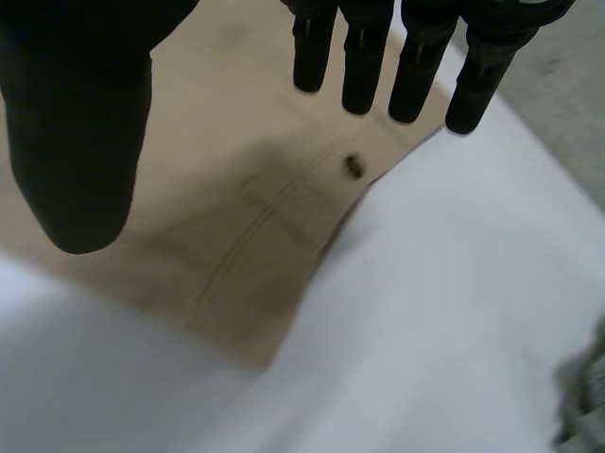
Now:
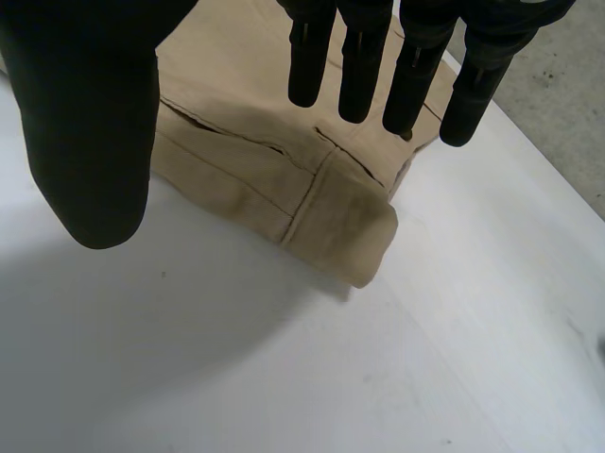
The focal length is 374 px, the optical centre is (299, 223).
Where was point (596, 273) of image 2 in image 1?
[577, 282]
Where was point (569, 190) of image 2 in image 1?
[568, 183]
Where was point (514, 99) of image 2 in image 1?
[517, 88]
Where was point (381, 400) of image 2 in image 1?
out of view
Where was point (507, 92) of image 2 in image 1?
[507, 80]
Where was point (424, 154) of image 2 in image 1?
[390, 180]
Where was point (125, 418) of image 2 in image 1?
out of view
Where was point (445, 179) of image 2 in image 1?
[410, 206]
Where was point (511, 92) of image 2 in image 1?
[512, 80]
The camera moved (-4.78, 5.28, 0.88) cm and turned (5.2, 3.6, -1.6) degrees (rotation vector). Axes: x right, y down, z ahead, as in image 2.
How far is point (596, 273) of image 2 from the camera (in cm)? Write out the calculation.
Match in image 1: (577, 282)
Lens distortion: small
Corrected for the turn = (577, 282) rotated by (-5.2, -3.6, 1.6) degrees = (545, 321)
Disparity in x = 545 - 596 = -51 px
Pixels from centre = 545 - 299 = 246 px
Depth = (focal length * move right - pixels from centre * move ahead) / disparity = (374 * (-4.78) - 246 * 0.88) / (-51) = (-1787.72 - 216.48) / (-51) = -2004.2 / (-51) = 39.3 cm
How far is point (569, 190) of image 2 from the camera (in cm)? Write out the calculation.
Match in image 1: (568, 183)
Lens distortion: small
Corrected for the turn = (568, 183) rotated by (-5.2, -3.6, 1.6) degrees = (533, 225)
Disparity in x = 533 - 569 = -36 px
Pixels from centre = 533 - 299 = 234 px
Depth = (focal length * move right - pixels from centre * move ahead) / disparity = (374 * (-4.78) - 234 * 0.88) / (-36) = (-1787.72 - 205.92) / (-36) = -1993.64 / (-36) = 55.4 cm
